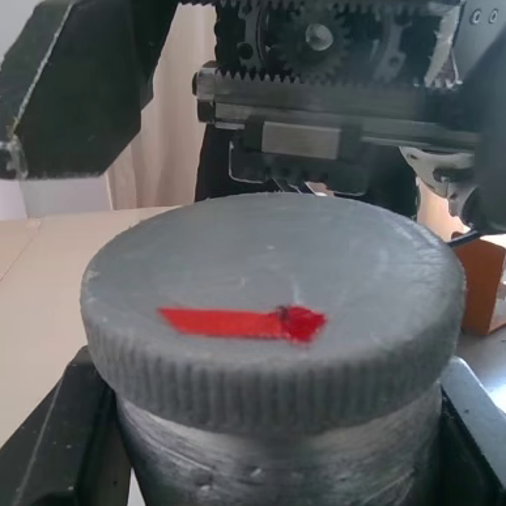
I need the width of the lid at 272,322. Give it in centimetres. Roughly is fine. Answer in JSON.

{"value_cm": 4}

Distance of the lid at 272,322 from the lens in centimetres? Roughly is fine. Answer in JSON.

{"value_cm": 6}

